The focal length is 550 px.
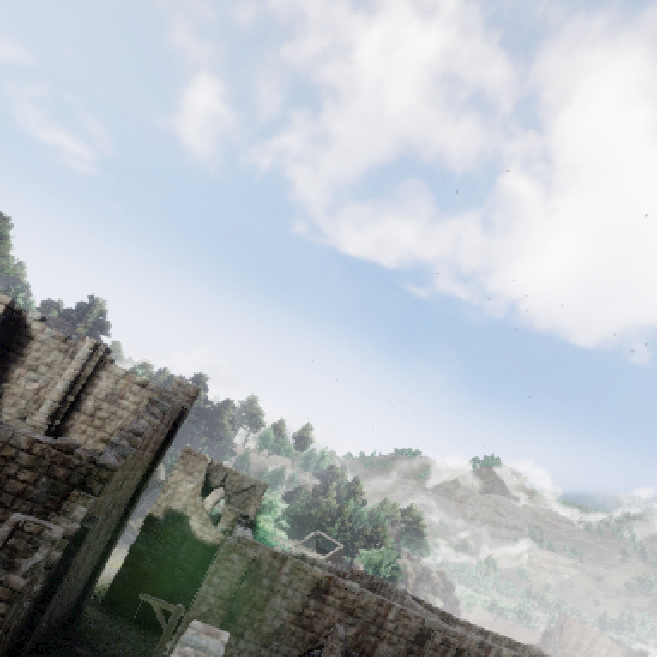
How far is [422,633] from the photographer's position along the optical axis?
2174 centimetres

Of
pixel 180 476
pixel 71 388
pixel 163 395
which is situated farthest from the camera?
pixel 180 476

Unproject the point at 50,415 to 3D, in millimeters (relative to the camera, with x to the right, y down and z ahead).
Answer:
(-13407, 4616, 28010)

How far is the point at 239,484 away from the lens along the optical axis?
41.0 m

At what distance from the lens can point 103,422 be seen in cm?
2886

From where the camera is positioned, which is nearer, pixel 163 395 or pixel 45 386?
pixel 163 395

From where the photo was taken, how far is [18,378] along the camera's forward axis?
28.8 meters

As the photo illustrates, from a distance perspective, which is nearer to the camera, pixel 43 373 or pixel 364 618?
pixel 364 618

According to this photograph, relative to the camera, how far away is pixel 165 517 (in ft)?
114

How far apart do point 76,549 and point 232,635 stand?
710cm

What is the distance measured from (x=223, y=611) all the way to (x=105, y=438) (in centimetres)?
1186

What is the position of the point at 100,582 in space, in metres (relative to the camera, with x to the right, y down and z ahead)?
(-16.99, 19.38, 40.58)

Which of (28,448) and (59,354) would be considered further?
(59,354)

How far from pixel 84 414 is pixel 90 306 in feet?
169

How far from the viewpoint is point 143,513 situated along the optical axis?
72031mm

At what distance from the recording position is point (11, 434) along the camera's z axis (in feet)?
63.8

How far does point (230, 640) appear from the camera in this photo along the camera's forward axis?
68.3ft

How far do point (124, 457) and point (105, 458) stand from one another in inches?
51.1

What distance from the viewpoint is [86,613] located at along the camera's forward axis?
29610 mm

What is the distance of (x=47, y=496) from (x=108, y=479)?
6.41 ft

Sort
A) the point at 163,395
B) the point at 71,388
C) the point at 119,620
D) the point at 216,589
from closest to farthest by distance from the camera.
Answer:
the point at 216,589 → the point at 163,395 → the point at 71,388 → the point at 119,620

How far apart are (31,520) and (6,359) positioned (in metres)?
16.6

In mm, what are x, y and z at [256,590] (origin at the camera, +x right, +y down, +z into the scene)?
(-2930, 10924, 21527)
